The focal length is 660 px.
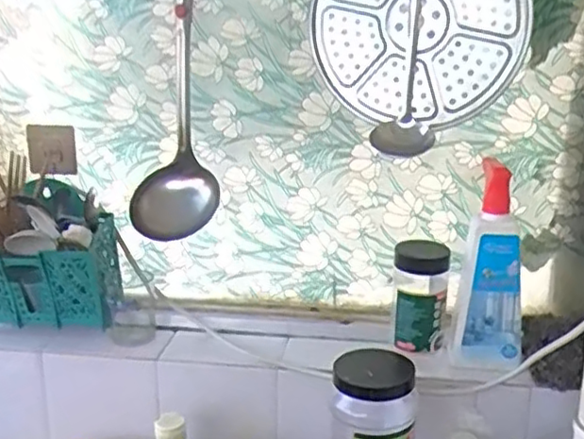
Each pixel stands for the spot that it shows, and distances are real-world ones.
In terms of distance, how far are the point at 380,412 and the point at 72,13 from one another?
61.1 centimetres

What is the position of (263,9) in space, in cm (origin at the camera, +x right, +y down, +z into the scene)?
(-3.3, -24.9, 78.4)

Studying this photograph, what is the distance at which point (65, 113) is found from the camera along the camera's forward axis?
84.9 cm

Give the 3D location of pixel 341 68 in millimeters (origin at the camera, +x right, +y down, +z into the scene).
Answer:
(58, -177, 769)

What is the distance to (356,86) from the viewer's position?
2.509 ft

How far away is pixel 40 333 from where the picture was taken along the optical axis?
85.9cm

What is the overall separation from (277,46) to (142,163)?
22.8 cm

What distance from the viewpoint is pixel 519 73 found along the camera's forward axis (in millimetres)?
749

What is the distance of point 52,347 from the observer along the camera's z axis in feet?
2.79

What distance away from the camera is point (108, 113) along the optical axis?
0.84m

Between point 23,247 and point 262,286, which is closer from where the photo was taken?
point 23,247

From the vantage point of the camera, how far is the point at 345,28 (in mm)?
767

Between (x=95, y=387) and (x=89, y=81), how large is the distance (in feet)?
1.30

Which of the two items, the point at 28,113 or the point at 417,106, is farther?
the point at 28,113

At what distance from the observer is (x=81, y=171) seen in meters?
0.87

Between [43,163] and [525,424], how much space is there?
0.66 metres

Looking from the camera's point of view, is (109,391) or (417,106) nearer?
(417,106)

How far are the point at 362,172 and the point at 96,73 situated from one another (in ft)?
1.15

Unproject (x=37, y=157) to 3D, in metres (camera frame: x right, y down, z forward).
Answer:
(-0.321, -0.079, 0.847)

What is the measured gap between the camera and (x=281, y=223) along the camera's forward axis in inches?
33.43

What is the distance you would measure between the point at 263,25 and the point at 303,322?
379 mm
